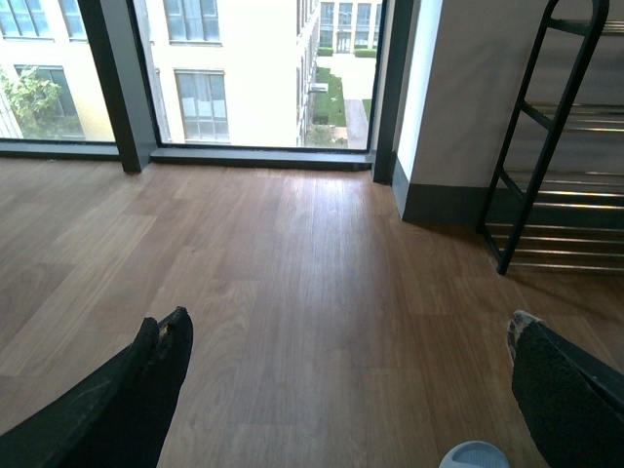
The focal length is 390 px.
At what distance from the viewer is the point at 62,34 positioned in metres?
1.262

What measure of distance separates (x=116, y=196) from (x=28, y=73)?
60.3 centimetres

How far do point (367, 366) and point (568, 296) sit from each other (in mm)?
494

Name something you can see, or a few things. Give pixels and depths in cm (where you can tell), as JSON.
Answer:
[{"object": "rack", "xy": [546, 146], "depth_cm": 69.0}, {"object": "floor-length window", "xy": [245, 73]}]

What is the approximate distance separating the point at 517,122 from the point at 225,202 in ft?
2.634

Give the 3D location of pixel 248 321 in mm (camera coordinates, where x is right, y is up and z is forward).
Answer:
(-124, -161, 760)

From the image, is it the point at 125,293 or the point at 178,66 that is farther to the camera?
the point at 178,66

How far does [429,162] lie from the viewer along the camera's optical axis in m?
0.954

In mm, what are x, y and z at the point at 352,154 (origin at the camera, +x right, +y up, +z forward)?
(152, 314, 1451)

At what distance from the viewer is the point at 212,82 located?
132.5 centimetres

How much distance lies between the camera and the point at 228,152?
56.61 inches

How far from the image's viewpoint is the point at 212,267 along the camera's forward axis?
900 mm

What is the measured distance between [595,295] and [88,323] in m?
1.056

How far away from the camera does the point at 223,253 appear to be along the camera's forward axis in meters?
0.945

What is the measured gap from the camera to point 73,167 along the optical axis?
137.1cm

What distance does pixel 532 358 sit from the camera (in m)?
0.087

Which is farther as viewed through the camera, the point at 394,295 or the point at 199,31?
the point at 199,31

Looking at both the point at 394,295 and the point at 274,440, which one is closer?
the point at 274,440
